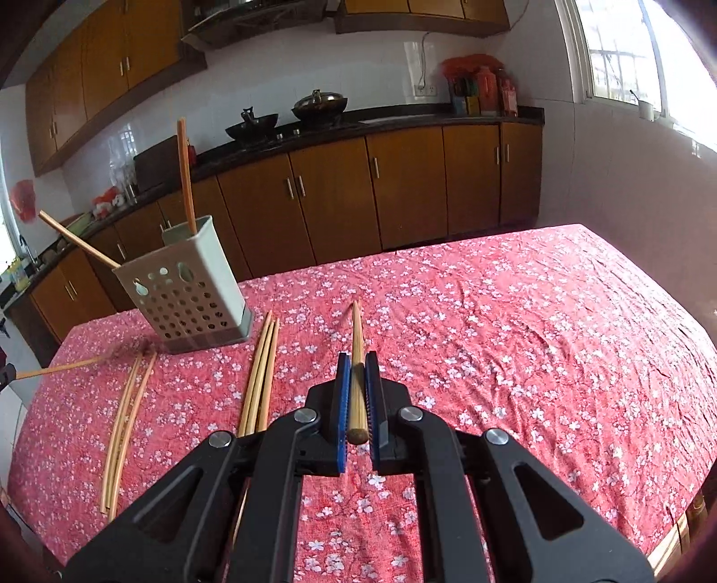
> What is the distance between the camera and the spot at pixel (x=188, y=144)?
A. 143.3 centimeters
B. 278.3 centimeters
A
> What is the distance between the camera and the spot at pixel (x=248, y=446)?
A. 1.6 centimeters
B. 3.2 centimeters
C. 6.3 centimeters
C
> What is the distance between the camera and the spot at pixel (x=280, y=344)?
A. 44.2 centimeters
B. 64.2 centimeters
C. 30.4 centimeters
C
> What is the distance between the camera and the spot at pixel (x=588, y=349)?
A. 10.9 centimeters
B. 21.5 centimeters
B
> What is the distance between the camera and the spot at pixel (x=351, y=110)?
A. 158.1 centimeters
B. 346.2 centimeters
A
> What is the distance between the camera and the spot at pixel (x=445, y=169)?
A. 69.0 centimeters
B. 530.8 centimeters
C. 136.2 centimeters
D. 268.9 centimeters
C
